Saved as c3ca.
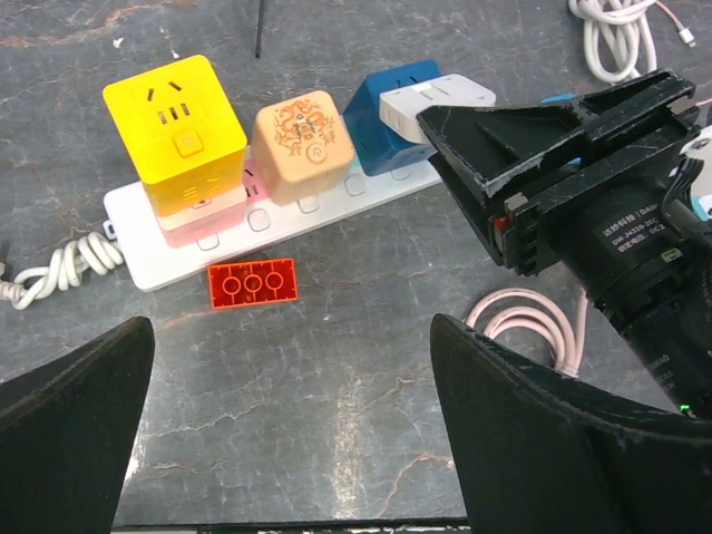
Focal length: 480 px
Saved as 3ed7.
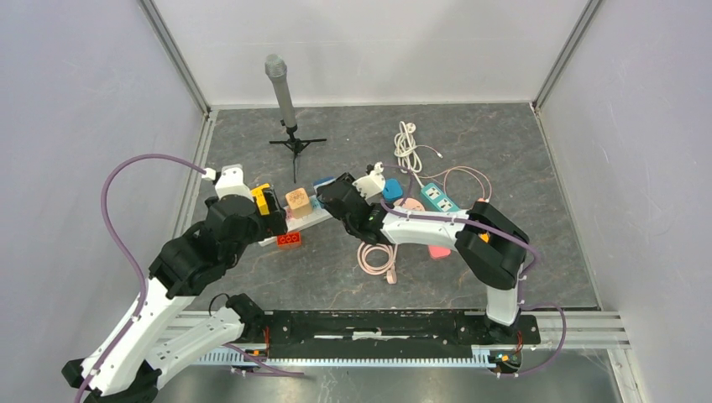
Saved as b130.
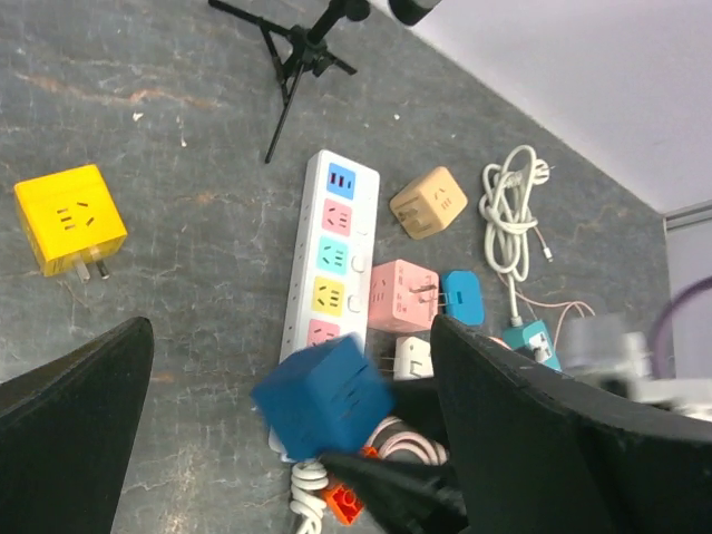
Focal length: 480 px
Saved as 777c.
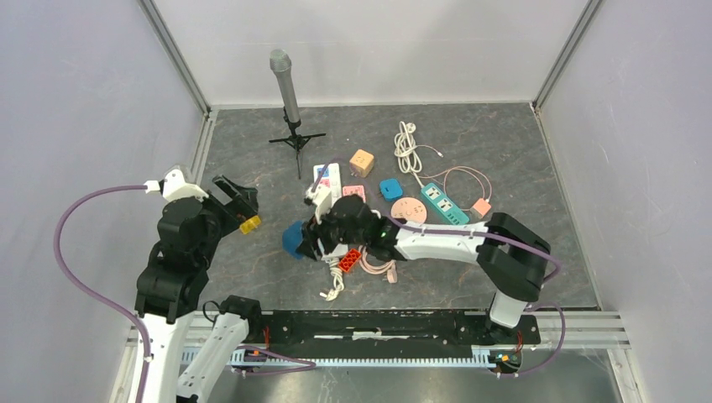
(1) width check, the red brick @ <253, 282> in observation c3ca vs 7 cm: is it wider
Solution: No
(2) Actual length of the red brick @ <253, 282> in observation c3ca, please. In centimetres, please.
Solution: About 6.6 cm
